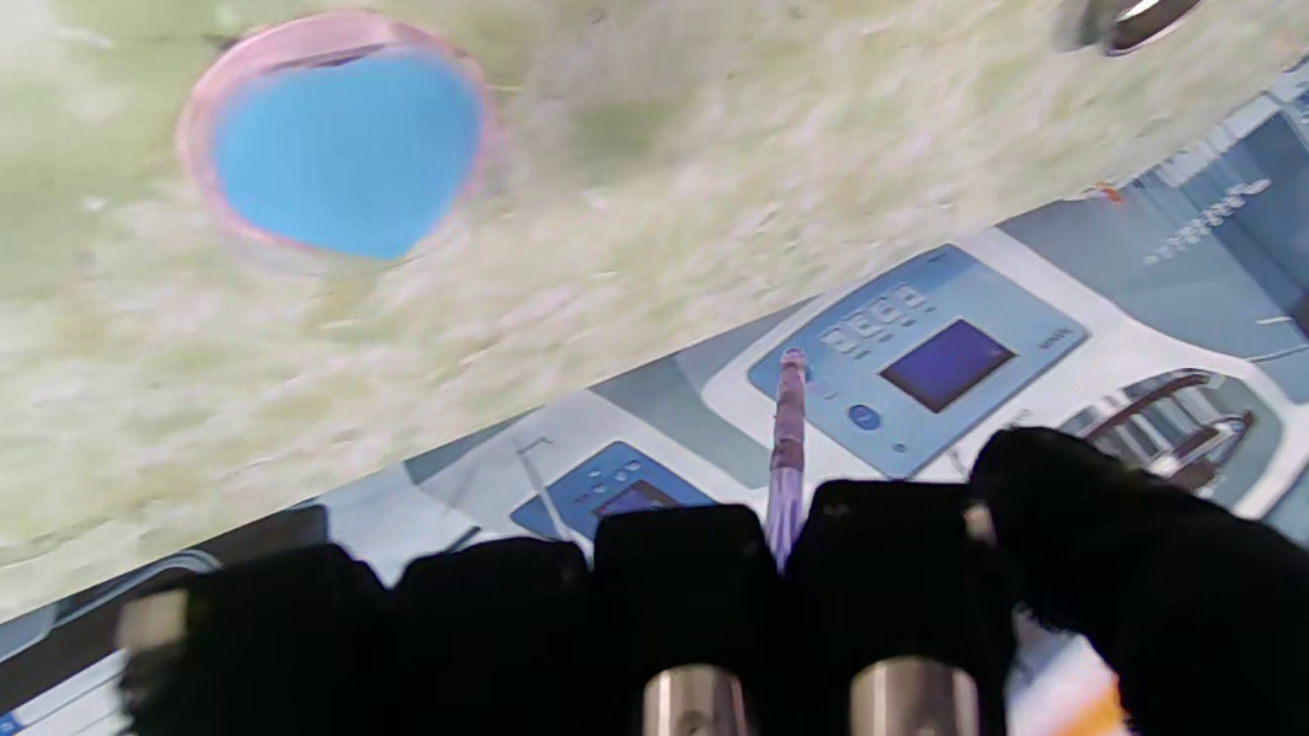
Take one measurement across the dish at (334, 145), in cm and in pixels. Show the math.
True size: about 8.8 cm
Edges: (193, 89), (477, 176)
Size in the image = sqrt((477 - 193)^2 + (176 - 89)^2) = 297 px
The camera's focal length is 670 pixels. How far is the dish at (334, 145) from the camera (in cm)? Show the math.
Distance from the camera = focal length * true size / size in the image = 670 * 8.8 / 297 = 19.9 cm
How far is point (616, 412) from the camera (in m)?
0.543
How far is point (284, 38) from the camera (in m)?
0.163
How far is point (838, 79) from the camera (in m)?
0.305
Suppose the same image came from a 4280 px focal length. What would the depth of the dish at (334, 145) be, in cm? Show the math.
Distance from the camera = focal length * true size / size in the image = 4280 * 8.8 / 297 = 126.8 cm
